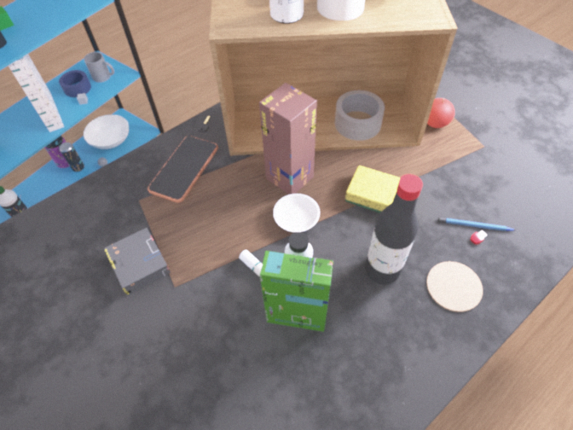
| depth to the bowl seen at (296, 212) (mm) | 828 |
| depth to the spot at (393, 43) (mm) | 896 |
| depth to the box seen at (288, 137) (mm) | 729 |
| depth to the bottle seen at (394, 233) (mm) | 630 |
